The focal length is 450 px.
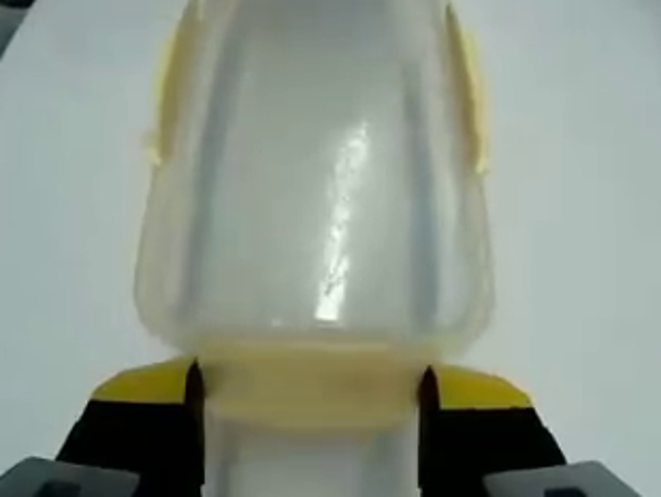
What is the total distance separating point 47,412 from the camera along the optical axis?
0.165 metres

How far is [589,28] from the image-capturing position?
256 mm

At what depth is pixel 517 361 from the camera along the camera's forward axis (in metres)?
0.187

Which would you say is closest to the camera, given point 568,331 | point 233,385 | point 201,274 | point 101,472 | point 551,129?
point 101,472

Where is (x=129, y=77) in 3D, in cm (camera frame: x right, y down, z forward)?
(-11.2, -9.1, 21.9)

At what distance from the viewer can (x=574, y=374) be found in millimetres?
186

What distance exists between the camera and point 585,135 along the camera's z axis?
8.91 inches

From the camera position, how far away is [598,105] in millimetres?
234

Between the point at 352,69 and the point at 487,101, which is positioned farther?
the point at 487,101

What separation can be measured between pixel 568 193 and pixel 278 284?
164mm

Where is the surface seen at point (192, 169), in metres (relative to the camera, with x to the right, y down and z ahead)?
(-0.048, -0.027, 0.150)

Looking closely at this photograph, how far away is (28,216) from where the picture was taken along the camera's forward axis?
0.192 m

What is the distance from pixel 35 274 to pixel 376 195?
163mm

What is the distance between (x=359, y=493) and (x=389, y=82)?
16.5 cm

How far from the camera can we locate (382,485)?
0.554ft

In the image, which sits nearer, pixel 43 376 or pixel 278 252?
pixel 278 252

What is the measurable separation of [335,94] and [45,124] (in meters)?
0.167

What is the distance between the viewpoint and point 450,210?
0.148 metres

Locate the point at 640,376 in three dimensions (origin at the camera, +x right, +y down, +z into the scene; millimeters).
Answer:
(157, 73, 186)

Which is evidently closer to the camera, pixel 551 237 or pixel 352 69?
pixel 352 69

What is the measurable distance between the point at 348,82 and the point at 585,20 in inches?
8.94

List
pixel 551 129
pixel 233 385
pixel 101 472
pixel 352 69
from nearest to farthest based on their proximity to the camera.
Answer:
pixel 101 472 < pixel 233 385 < pixel 352 69 < pixel 551 129

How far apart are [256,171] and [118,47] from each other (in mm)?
153
